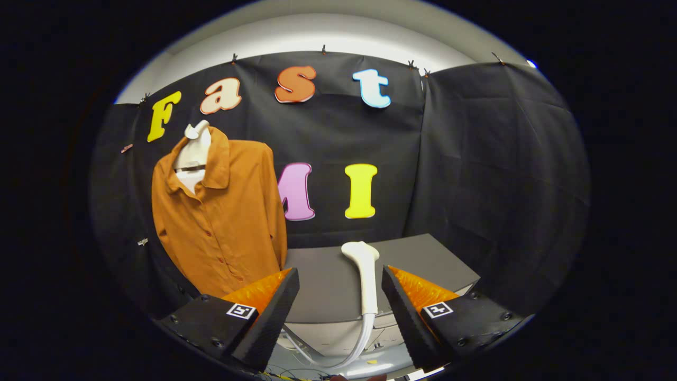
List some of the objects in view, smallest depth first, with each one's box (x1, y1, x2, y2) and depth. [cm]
1. brown shirt: [151, 126, 287, 297]; 35.8 cm
2. white garment steamer head: [287, 241, 380, 370]; 42.4 cm
3. orange letter S: [275, 66, 316, 103]; 62.2 cm
4. black curtain: [134, 52, 424, 248]; 75.7 cm
5. pink letter M: [278, 162, 315, 221]; 78.4 cm
6. yellow letter: [345, 164, 378, 219]; 86.2 cm

